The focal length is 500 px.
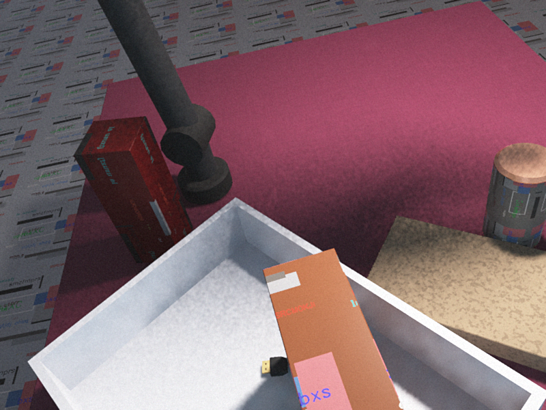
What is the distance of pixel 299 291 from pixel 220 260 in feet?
0.848

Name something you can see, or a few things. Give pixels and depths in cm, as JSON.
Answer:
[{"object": "plug", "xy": [275, 366], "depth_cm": 54.1}, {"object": "can", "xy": [517, 195], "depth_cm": 53.8}, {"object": "box", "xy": [134, 186], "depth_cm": 59.1}]

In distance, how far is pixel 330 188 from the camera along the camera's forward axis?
73.9 centimetres

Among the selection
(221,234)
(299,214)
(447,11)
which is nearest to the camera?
(221,234)

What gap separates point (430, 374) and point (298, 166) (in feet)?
1.247

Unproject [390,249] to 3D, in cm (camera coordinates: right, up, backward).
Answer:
(14.3, -5.4, -60.6)

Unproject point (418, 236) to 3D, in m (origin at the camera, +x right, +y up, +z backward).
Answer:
(0.179, -0.038, -0.613)

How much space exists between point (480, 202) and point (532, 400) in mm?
312

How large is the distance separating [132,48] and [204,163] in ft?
0.633

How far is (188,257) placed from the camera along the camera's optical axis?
620 millimetres

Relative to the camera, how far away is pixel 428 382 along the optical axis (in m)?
0.509

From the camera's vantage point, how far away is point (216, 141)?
874mm

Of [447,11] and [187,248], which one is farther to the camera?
[447,11]

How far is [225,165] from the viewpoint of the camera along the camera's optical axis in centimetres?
76.5

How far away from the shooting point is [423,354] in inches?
20.19

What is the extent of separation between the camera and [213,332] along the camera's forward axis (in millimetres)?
596

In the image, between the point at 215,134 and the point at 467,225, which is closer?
the point at 467,225

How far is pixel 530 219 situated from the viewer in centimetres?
55.8
